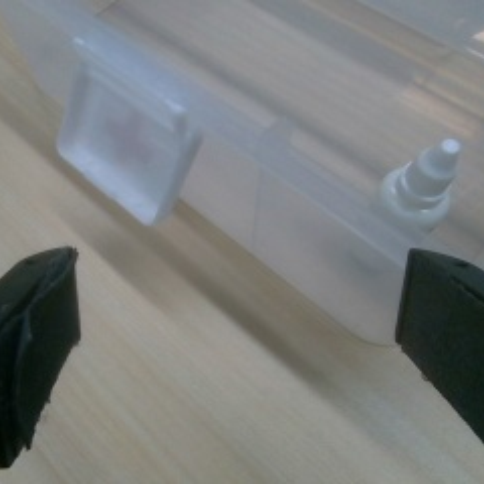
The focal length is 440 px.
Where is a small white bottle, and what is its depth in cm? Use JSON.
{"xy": [412, 202], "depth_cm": 18.1}
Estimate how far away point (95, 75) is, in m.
0.19
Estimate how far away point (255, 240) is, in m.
0.23
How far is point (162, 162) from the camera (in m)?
0.18
